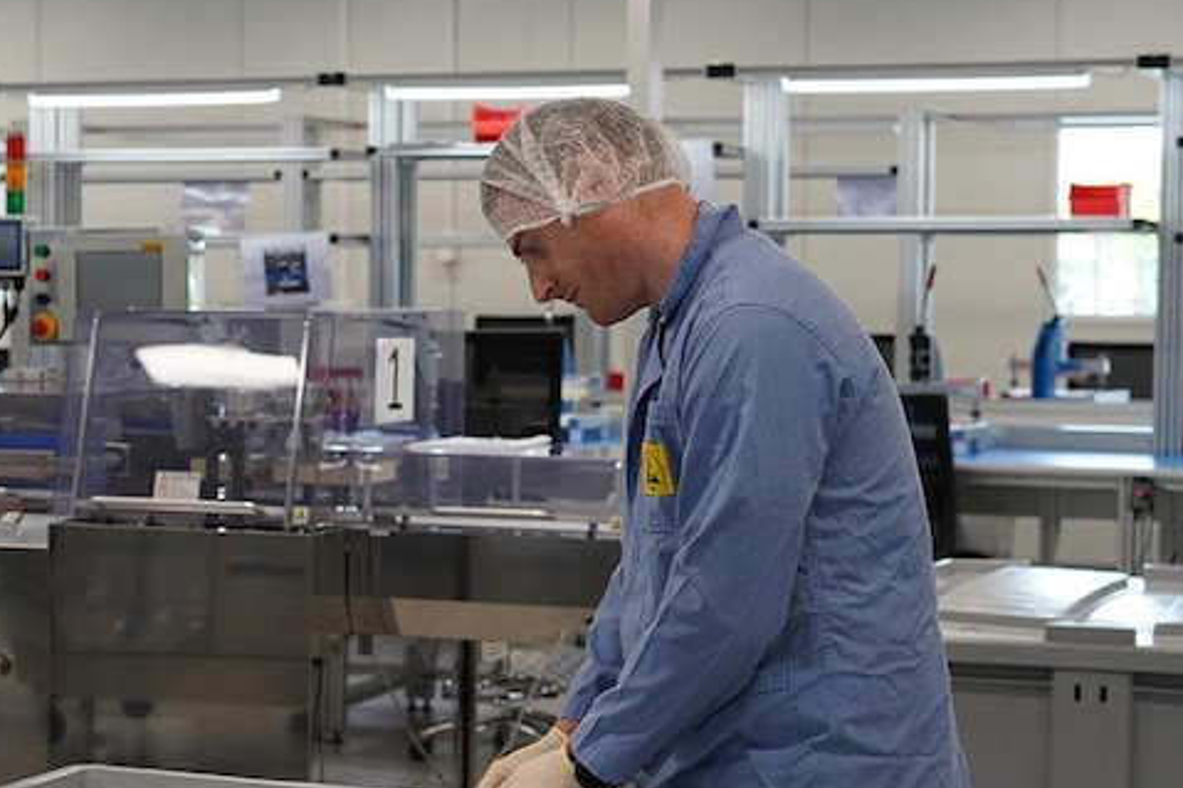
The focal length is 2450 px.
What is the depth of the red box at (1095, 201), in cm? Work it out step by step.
Endpoints: (1066, 201), (1130, 201)
True span ≈ 19.3 cm
Span in the image = 1130 - 1066 = 64 px
Distance = focal length · true span / span in the image = 2450 · 19.3 / 64 = 738.8 cm
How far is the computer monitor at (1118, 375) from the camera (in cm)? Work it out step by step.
Endpoints: (1070, 358), (1154, 358)
True span ≈ 34.9 cm
Span in the image = 1154 - 1070 = 84 px
Distance = focal length · true span / span in the image = 2450 · 34.9 / 84 = 1017.9 cm
